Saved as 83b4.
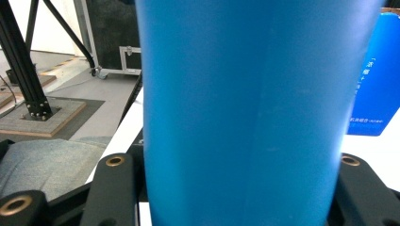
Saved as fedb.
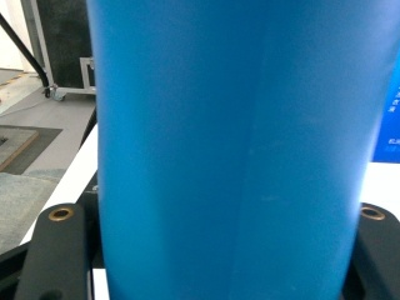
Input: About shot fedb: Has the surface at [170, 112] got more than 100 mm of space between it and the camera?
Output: No
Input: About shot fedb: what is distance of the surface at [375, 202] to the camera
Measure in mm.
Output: 256 mm
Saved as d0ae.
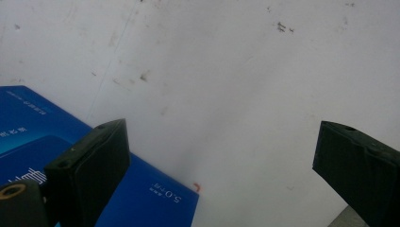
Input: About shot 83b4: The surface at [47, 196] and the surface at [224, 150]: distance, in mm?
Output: 344 mm
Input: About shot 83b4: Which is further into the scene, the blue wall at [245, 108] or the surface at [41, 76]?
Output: The surface at [41, 76]
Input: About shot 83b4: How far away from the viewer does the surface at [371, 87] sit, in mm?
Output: 260 mm
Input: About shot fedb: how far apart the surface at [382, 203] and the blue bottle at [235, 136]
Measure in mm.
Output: 266 mm
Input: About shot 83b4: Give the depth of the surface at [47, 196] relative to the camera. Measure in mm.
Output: 288 mm
